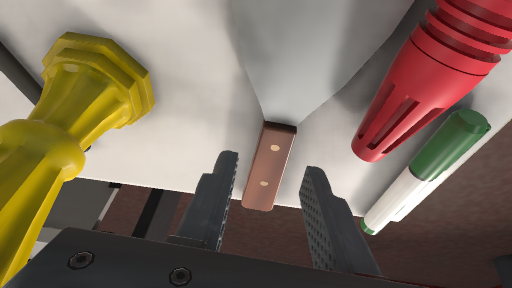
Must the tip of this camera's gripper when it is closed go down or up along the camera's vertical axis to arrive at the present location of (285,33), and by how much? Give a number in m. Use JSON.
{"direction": "up", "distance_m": 0.068}

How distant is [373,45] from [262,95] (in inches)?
2.34

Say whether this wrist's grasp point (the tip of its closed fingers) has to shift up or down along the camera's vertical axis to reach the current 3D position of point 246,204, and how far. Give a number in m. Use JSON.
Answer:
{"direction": "down", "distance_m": 0.035}

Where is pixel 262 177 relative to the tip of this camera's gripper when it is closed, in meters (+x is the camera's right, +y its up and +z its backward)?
(-0.003, -0.008, -0.040)

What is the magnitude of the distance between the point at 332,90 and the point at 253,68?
0.044 meters

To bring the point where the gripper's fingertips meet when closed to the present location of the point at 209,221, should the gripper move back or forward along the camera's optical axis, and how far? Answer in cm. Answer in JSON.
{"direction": "back", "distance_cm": 6.2}

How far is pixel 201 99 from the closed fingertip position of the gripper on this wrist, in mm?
62

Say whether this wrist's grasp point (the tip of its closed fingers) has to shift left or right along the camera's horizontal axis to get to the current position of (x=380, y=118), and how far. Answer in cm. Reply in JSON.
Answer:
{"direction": "right", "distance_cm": 5.3}

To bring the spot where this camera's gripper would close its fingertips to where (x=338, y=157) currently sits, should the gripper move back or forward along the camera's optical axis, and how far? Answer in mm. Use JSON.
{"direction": "forward", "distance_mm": 35}

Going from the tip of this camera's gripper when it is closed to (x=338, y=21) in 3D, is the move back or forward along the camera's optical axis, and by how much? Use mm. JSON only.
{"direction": "back", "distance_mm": 40}

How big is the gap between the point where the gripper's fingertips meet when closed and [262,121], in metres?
0.037

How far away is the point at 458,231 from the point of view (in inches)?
67.29

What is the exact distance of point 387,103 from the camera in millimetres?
121

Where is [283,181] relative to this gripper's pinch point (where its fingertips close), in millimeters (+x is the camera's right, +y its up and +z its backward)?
(15, -14, -65)

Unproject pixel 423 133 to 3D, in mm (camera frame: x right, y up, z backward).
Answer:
(105, 7, -162)

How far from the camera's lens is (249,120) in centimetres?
17.0

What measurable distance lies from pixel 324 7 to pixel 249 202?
159 mm

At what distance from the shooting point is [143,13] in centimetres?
12.6

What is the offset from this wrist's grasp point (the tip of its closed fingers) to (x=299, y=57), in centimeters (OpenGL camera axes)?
(1.3, 5.9, 2.6)

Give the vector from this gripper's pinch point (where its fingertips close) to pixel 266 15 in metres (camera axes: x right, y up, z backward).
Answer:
(-0.003, 0.074, 0.038)
